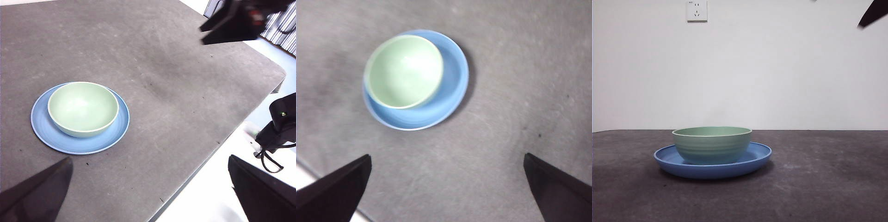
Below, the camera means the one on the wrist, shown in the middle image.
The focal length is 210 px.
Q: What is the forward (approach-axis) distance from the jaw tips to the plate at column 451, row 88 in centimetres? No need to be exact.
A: 26
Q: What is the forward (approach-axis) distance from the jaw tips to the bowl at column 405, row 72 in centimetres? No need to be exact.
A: 30
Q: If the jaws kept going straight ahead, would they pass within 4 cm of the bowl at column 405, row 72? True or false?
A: false
